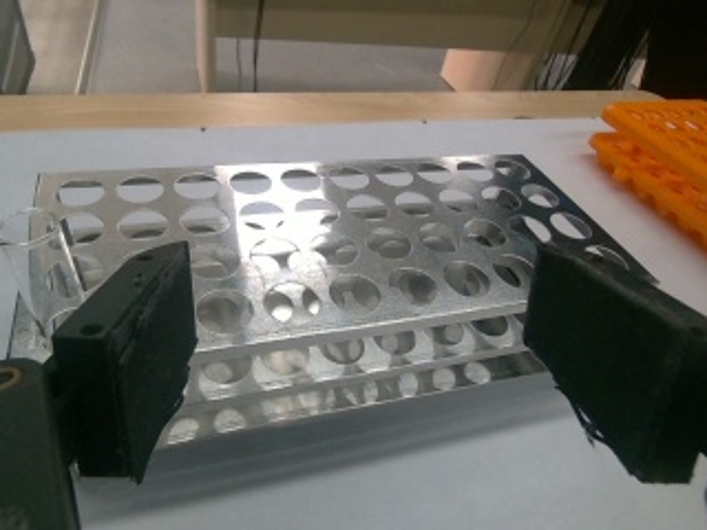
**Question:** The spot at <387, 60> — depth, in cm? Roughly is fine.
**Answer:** Around 233 centimetres.

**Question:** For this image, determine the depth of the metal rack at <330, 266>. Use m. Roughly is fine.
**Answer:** 0.18 metres, roughly.

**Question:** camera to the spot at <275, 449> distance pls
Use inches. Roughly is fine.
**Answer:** Its depth is about 8 inches.

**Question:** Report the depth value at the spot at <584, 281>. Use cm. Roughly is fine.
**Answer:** 9 centimetres.

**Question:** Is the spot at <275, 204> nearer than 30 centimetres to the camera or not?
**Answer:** yes

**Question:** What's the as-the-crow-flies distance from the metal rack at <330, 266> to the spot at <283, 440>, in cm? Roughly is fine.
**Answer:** I get 8 centimetres.

